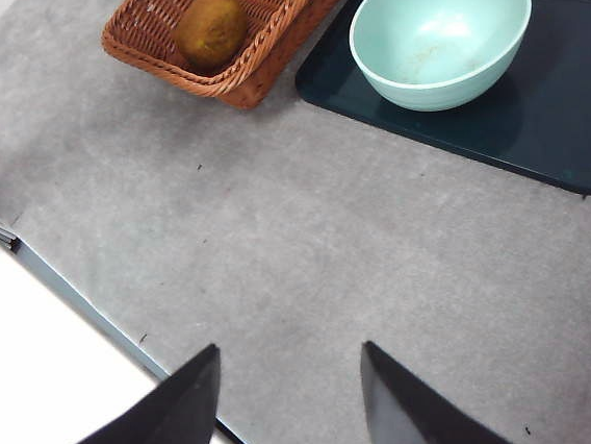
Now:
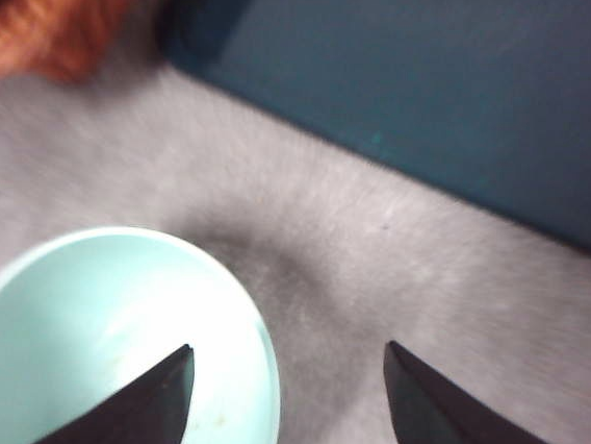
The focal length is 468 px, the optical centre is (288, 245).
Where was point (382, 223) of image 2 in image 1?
[420, 177]
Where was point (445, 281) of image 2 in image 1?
[457, 208]
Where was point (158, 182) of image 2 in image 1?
[290, 159]
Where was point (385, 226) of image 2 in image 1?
[422, 178]
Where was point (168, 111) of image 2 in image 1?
[299, 121]
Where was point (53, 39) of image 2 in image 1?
[246, 78]
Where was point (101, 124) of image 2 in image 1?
[261, 130]
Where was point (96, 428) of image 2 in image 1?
on the gripper
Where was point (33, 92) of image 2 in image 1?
[226, 115]
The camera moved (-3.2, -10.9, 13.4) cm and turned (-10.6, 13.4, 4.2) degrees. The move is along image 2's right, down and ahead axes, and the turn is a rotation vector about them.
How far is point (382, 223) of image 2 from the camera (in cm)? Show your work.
Same point in image 1: (420, 177)
Lens distortion: small
Corrected for the turn = (420, 177) rotated by (10.6, -13.4, -4.2) degrees = (302, 83)
Parallax in y = 83 - 223 = -140 px
Pixels from centre = 83 - 245 = -162 px
Depth = (focal length * move down - pixels from centre * move ahead) / parallax = (468 * (-10.9) - (-162) * 13.4) / (-140) = (-5101.2 - (-2170.8)) / (-140) = -2930.4 / (-140) = 20.9 cm
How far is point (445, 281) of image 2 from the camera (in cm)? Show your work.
Same point in image 1: (457, 208)
Lens distortion: small
Corrected for the turn = (457, 208) rotated by (10.6, -13.4, -4.2) degrees = (338, 114)
Parallax in y = 114 - 281 = -167 px
Pixels from centre = 114 - 245 = -131 px
Depth = (focal length * move down - pixels from centre * move ahead) / parallax = (468 * (-10.9) - (-131) * 13.4) / (-167) = (-5101.2 - (-1755.4)) / (-167) = -3345.8 / (-167) = 20.0 cm
